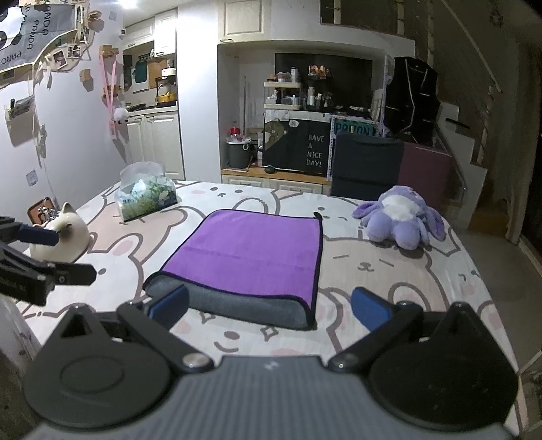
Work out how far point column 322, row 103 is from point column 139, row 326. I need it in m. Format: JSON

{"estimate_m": 2.24}

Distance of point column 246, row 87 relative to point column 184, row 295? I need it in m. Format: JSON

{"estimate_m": 2.68}

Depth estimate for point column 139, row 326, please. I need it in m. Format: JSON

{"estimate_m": 0.07}

